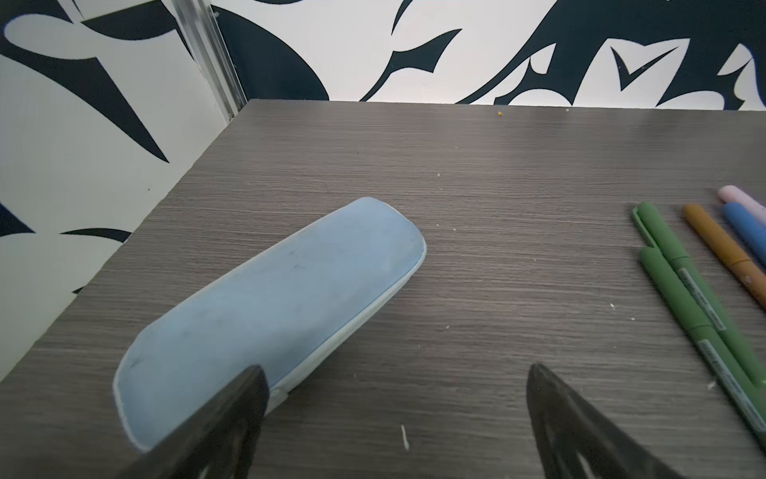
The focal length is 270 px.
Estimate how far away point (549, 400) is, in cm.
8.2
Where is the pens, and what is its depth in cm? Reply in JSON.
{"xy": [696, 298], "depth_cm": 18.5}
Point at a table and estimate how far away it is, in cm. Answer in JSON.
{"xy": [497, 187], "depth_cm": 27.3}
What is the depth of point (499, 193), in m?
0.27
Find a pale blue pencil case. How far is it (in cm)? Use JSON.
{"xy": [270, 306], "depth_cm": 14.6}
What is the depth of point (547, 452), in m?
0.08
